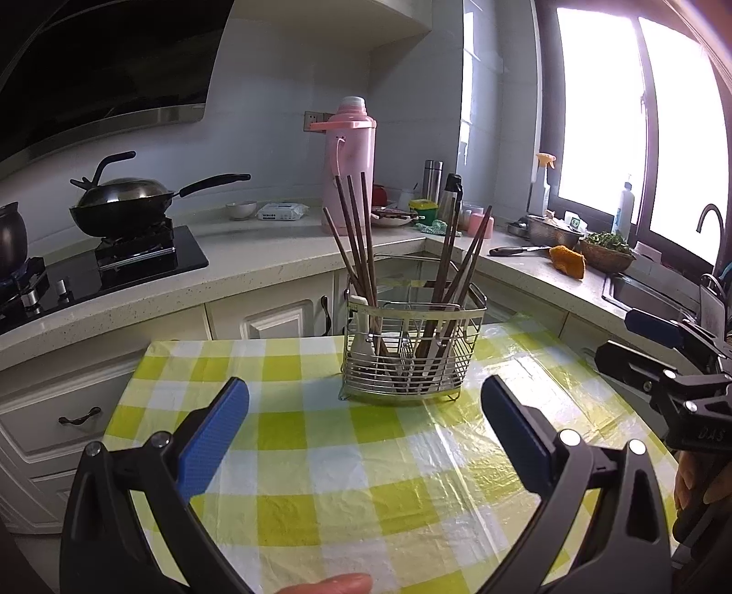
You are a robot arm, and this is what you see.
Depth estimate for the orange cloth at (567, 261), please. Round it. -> 60 centimeters
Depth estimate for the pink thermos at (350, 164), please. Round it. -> 63 centimeters
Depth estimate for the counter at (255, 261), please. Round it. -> 52 centimeters
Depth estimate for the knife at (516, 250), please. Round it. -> 68 centimeters
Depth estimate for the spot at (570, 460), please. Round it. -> 5 centimeters
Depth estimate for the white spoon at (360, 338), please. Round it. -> 32 centimeters
